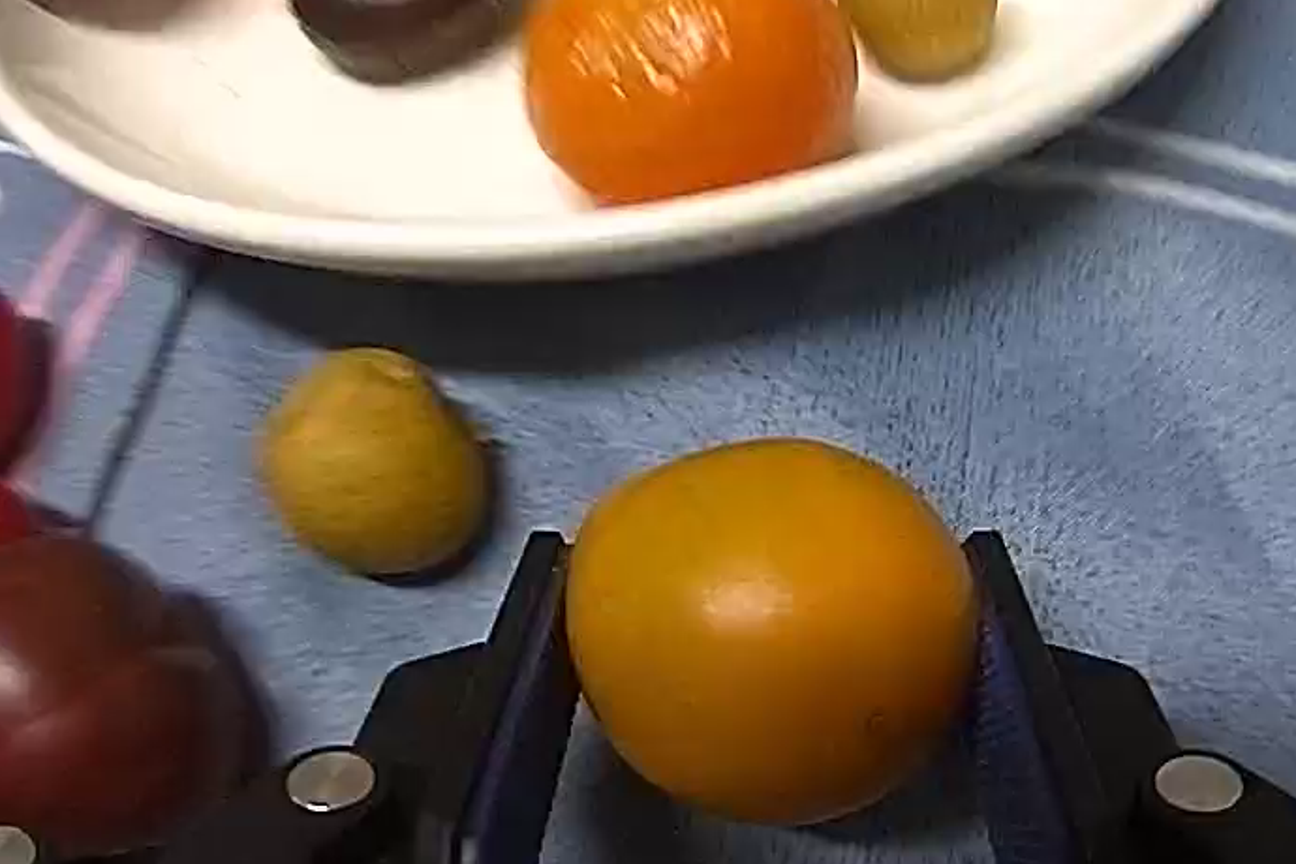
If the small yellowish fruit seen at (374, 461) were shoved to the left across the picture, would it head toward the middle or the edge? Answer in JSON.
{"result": "the edge"}
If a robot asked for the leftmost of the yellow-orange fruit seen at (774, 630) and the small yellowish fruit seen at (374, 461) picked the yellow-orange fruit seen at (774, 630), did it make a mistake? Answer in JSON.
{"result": "yes"}
